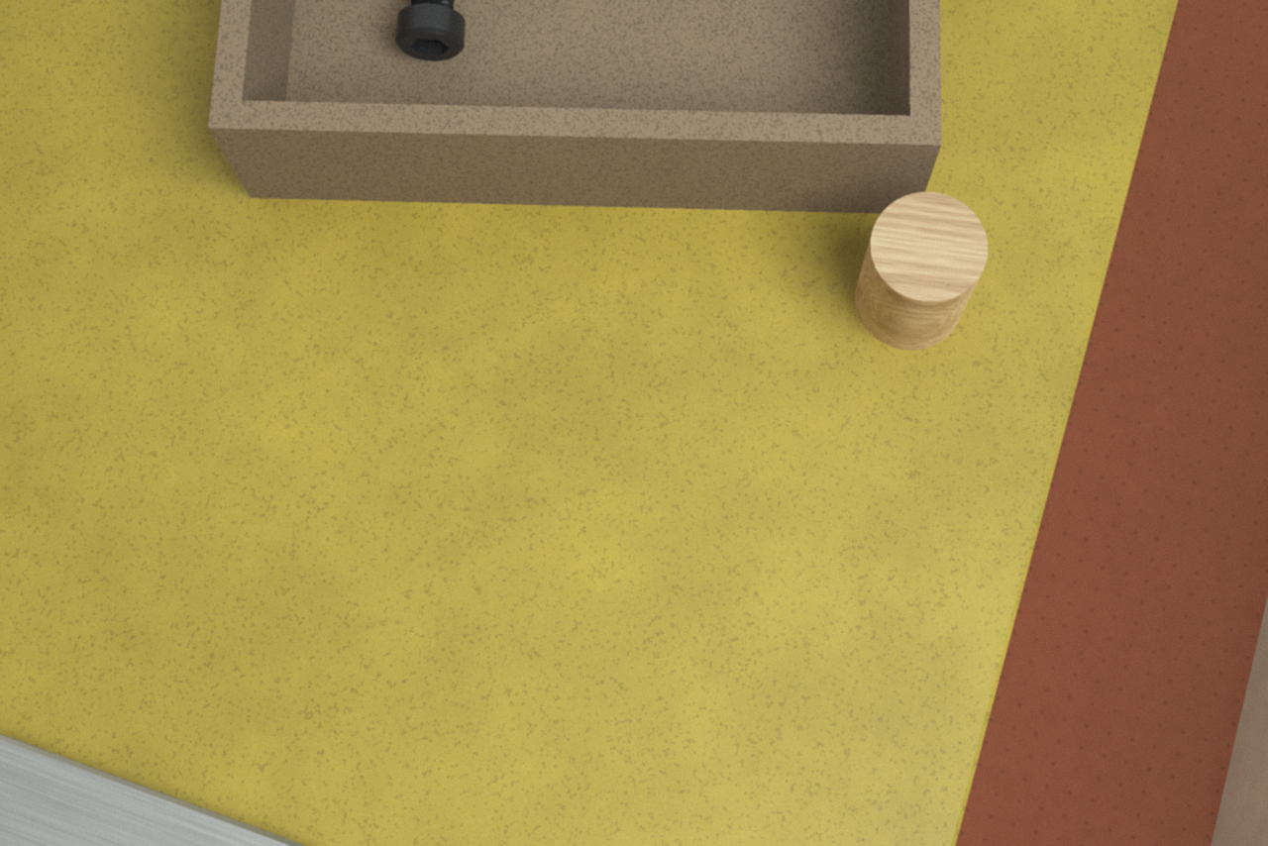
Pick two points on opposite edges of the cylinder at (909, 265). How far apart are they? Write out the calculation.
True size ≈ 4.6 cm
Opposite edges: (867, 246), (971, 294)
Size in pixels = √((971 − 867)² + (294 − 246)²) = 115 px
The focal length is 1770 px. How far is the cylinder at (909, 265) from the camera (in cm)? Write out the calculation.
Depth = focal length × true size / size in pixels = 1770 × 4.6 / 115 = 70.8 cm
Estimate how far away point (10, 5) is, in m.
0.828
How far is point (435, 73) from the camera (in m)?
0.811
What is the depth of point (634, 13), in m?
0.817
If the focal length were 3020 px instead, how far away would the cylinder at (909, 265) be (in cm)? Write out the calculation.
Depth = focal length × true size / size in pixels = 3020 × 4.6 / 115 = 120.8 cm
